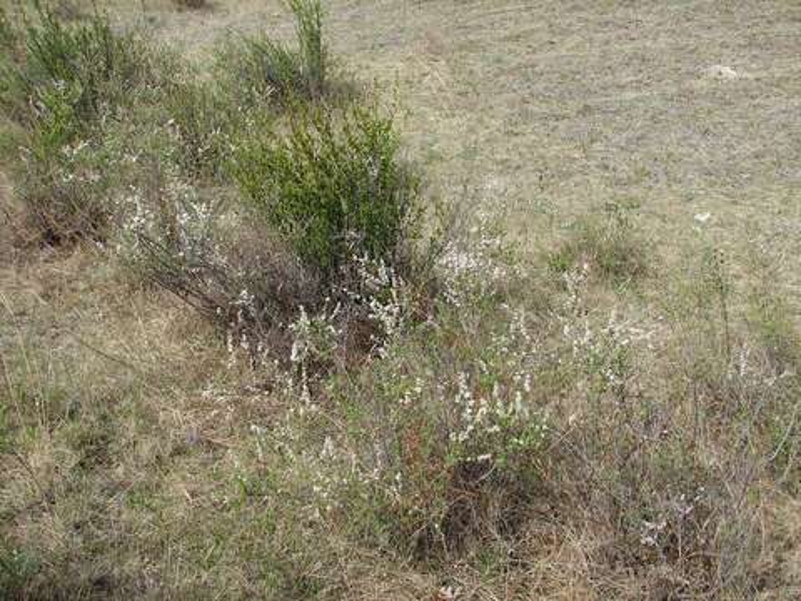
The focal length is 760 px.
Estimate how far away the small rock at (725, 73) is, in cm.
619.5
